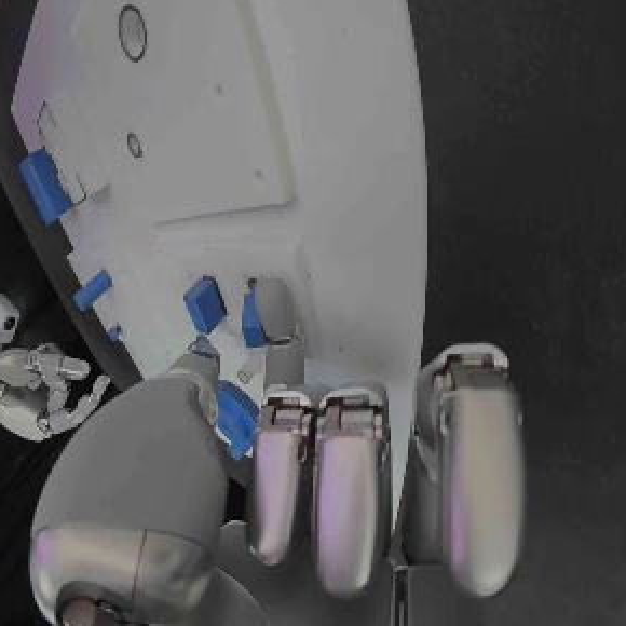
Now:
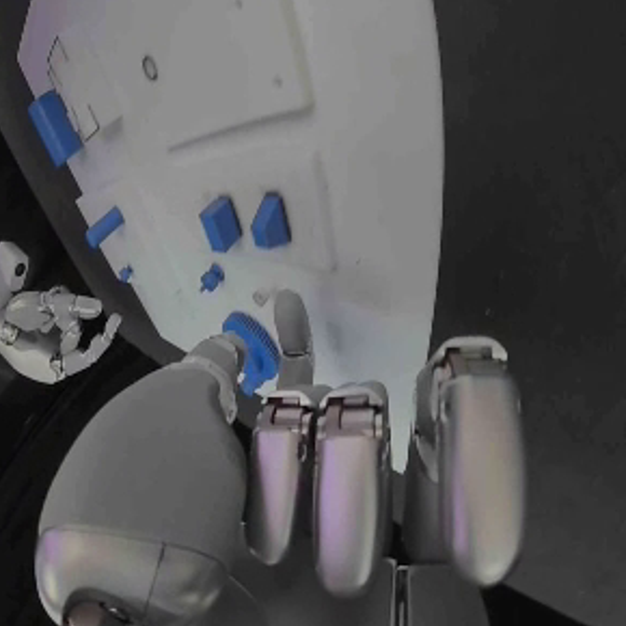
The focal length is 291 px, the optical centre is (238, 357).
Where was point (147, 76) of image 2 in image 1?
[132, 153]
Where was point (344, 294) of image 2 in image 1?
[327, 375]
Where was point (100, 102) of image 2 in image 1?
[88, 171]
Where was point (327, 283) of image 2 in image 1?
[310, 364]
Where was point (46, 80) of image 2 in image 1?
[37, 139]
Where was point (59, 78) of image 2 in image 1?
[48, 140]
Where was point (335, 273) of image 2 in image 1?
[318, 355]
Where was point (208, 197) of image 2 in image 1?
[193, 276]
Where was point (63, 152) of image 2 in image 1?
[54, 211]
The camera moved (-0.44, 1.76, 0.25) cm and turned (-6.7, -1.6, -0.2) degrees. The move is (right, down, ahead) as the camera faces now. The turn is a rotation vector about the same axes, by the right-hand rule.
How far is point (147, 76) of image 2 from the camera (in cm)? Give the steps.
Match in image 1: (132, 153)
Lens distortion: too large to triangulate
Depth ~ 13.0 cm
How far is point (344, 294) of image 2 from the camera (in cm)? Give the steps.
Match in image 1: (327, 375)
Lens distortion: too large to triangulate
Depth ~ 15.1 cm
